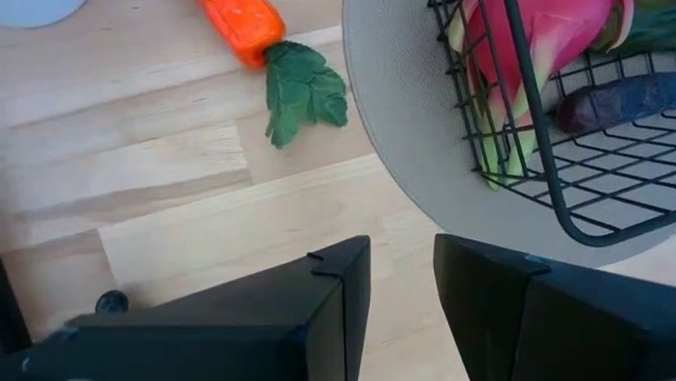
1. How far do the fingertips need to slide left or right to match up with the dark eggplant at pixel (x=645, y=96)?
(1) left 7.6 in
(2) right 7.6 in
(2) right 7.6 in
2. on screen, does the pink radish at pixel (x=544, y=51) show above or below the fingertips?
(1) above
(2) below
(1) above
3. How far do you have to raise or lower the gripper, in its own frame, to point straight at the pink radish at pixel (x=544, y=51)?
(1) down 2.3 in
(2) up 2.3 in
(2) up 2.3 in
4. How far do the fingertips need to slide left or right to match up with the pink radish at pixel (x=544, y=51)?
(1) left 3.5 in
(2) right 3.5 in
(2) right 3.5 in
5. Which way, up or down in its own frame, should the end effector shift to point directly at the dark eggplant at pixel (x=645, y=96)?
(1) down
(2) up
(2) up
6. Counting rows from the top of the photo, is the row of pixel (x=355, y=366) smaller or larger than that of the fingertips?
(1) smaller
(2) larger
(2) larger
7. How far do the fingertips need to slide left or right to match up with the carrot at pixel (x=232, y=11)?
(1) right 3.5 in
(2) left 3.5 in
(2) left 3.5 in
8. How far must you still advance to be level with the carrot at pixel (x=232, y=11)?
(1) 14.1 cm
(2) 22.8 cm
(1) 14.1 cm
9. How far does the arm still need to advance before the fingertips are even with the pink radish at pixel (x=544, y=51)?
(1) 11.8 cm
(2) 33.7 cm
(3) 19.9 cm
(1) 11.8 cm
